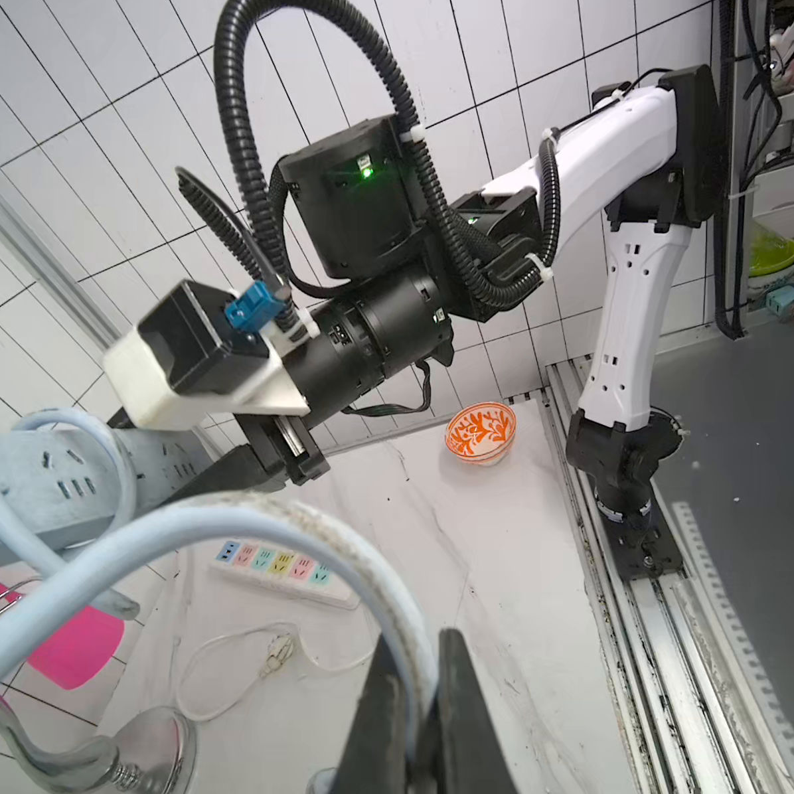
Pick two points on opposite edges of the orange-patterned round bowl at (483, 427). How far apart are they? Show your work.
Physical size ≈ 10.5 cm
Edge pixels: (447, 428), (514, 437)
Apparent size = sqrt((514 - 447)^2 + (437 - 428)^2) = 68 px
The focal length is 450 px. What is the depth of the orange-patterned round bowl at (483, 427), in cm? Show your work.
Depth = focal length * physical size / apparent size = 450 * 10.5 / 68 = 69.5 cm
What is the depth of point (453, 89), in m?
0.554
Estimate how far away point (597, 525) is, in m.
0.564
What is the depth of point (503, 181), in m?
0.340
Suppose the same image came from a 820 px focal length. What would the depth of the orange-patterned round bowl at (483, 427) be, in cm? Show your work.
Depth = focal length * physical size / apparent size = 820 * 10.5 / 68 = 126.6 cm
